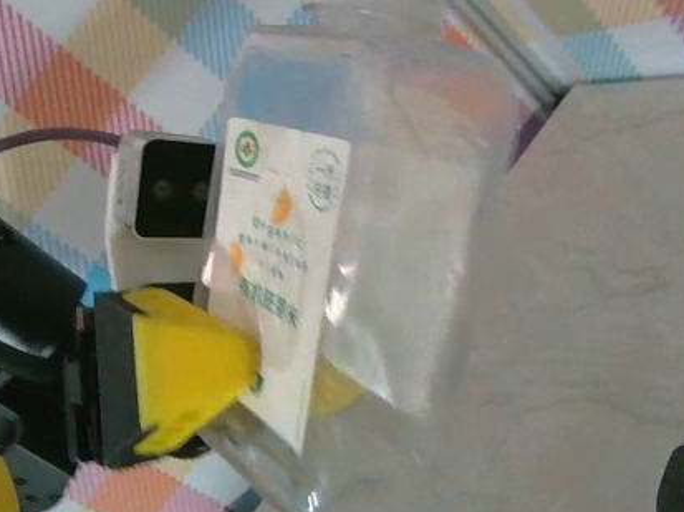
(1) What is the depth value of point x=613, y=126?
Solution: 744mm
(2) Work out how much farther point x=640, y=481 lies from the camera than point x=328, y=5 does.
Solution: 291mm
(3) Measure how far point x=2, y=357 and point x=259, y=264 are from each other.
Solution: 164mm
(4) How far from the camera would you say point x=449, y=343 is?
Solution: 183mm
